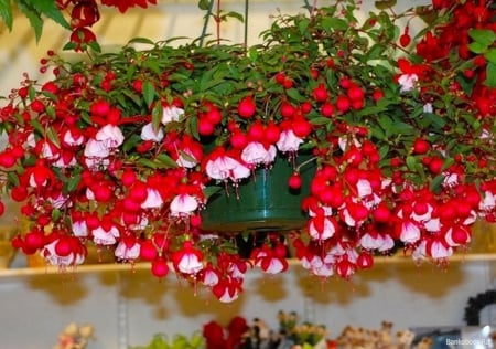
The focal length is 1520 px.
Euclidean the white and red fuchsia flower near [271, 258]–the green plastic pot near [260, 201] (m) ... 0.27
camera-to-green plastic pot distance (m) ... 2.31
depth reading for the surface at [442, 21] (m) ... 2.38
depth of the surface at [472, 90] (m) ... 2.29
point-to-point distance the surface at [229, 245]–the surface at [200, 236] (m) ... 0.06
